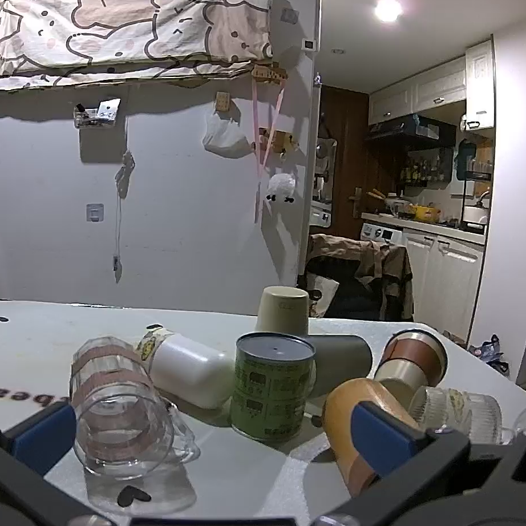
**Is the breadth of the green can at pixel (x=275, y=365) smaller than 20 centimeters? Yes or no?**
yes

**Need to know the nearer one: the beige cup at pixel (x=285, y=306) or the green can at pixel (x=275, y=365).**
the green can

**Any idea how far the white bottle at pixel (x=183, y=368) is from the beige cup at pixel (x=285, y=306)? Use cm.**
14.7 centimeters

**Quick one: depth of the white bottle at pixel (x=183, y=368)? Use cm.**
41.1 centimeters

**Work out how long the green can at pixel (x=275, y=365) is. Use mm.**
105 millimeters

